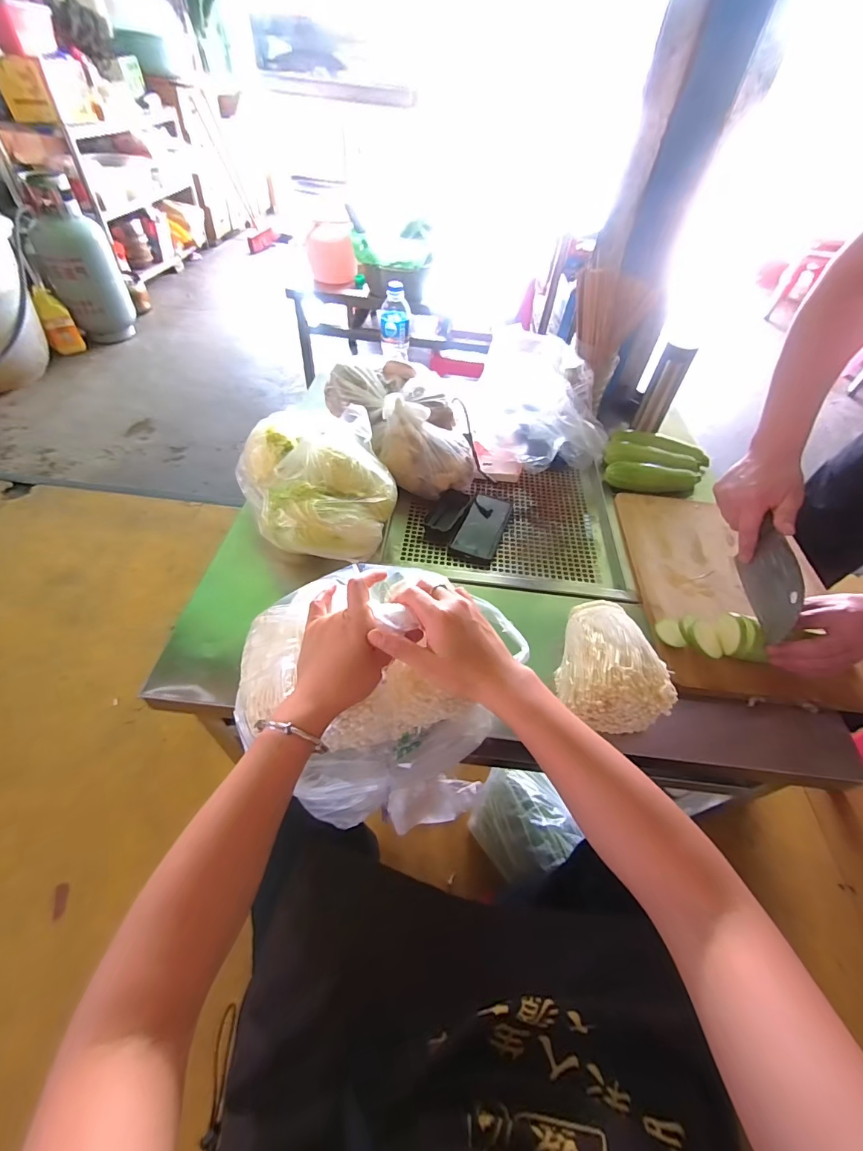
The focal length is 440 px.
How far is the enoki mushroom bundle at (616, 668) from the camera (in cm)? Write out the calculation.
Endpoints: (611, 602), (611, 735)
Real size ≈ 16.8 cm
Size in pixels = 735 - 602 = 133 px
Depth = focal length × real size / size in pixels = 440 × 16.8 / 133 = 55.6 cm
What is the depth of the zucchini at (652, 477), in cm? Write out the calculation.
Endpoints: (603, 472), (698, 483)
Real size ≈ 18.7 cm
Size in pixels = √((698 - 603)² + (483 - 472)²) = 96 px
Depth = focal length × real size / size in pixels = 440 × 18.7 / 96 = 85.7 cm
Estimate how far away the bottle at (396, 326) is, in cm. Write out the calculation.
Endpoints: (394, 280), (394, 360)
Real size ≈ 17.5 cm
Size in pixels = 360 - 280 = 80 px
Depth = focal length × real size / size in pixels = 440 × 17.5 / 80 = 96.2 cm
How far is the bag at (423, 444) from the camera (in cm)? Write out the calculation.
Endpoints: (382, 413), (472, 482)
Real size ≈ 20.2 cm
Size in pixels = √((472 - 382)² + (482 - 413)²) = 113 px
Depth = focal length × real size / size in pixels = 440 × 20.2 / 113 = 78.7 cm
